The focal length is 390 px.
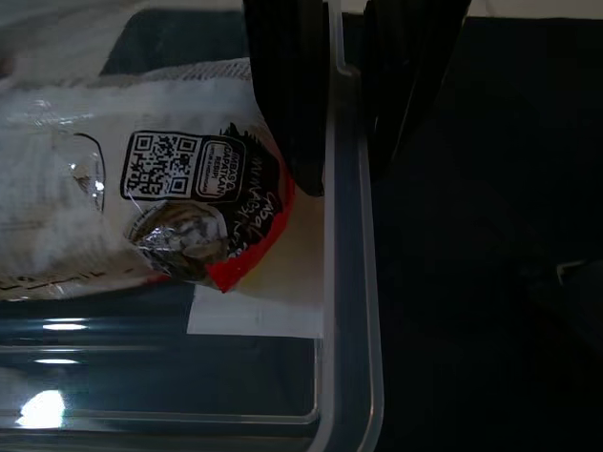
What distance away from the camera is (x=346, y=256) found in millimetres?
82

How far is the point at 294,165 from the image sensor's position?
88mm

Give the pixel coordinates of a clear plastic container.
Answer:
[352,312]

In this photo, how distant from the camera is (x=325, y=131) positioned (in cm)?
8.2

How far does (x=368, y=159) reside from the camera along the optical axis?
0.083 metres

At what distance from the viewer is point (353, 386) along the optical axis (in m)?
0.069

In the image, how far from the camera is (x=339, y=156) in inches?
3.19

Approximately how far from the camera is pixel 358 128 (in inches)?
3.21

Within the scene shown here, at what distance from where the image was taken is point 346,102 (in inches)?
3.11

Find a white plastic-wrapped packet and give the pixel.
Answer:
(141, 187)
